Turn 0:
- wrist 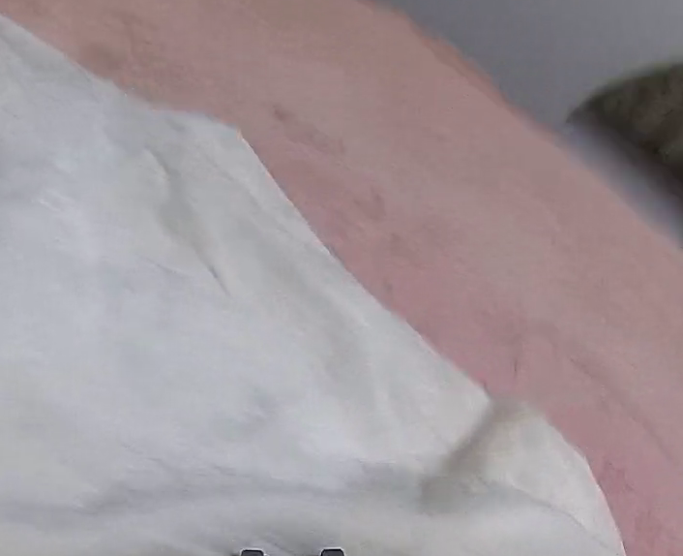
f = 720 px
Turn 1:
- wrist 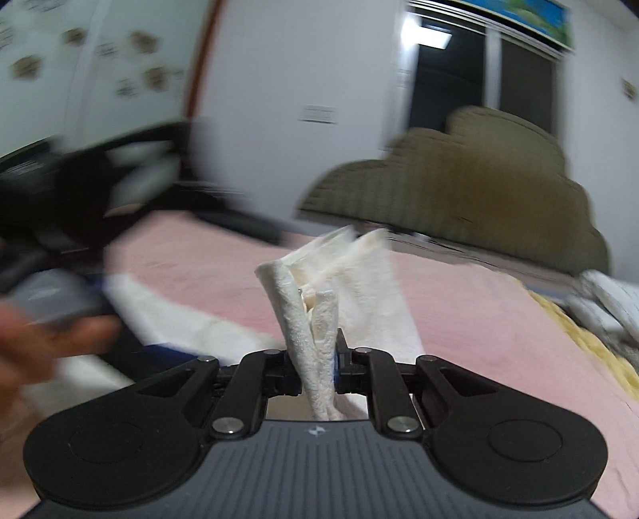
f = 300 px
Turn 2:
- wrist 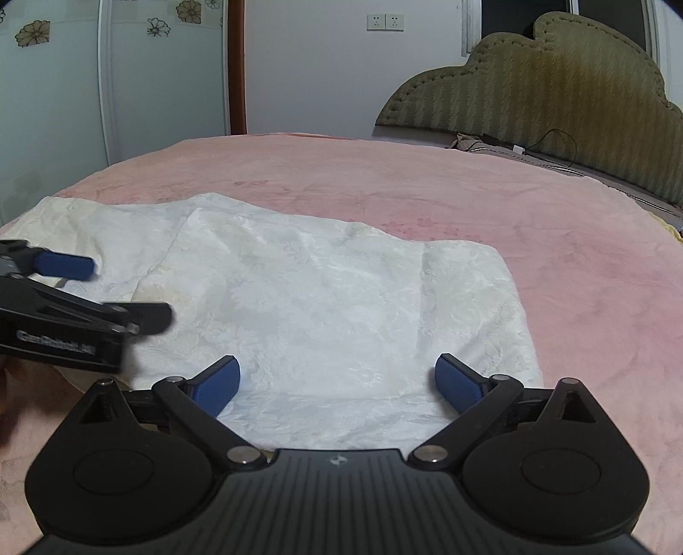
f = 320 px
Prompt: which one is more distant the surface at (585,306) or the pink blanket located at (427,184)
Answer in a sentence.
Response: Of the two, the surface at (585,306) and the pink blanket located at (427,184), the farther is the pink blanket located at (427,184).

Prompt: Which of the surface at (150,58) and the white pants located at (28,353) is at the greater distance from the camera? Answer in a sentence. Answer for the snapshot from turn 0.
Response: Of the surface at (150,58) and the white pants located at (28,353), the more distant from the viewpoint is the surface at (150,58).

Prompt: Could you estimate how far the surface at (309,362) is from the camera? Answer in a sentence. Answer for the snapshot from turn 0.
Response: The surface at (309,362) lies at roughly 21.1 centimetres from the camera.

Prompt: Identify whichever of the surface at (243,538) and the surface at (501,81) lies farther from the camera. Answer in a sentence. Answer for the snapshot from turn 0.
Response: Comparing how far the surface at (243,538) and the surface at (501,81) are from the camera, the farther is the surface at (501,81).

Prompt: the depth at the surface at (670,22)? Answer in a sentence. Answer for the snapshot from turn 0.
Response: The range from the camera to the surface at (670,22) is 131.6 centimetres.

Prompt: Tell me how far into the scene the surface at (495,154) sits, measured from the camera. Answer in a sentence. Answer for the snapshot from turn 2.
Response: The estimated depth of the surface at (495,154) from the camera is 102.2 centimetres.

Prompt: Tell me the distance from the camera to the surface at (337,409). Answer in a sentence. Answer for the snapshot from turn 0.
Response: Looking through the camera, the surface at (337,409) is about 20.2 centimetres away.

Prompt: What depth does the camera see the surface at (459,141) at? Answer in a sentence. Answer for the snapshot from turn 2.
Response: Relative to the camera, the surface at (459,141) sits at a depth of 119.8 centimetres.

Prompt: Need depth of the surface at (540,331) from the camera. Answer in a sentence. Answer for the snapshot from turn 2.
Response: The distance between the lens and the surface at (540,331) is 18.5 centimetres.

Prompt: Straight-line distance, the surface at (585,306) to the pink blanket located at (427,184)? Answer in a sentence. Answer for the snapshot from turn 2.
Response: The actual distance between the surface at (585,306) and the pink blanket located at (427,184) is close to 31.4 centimetres.

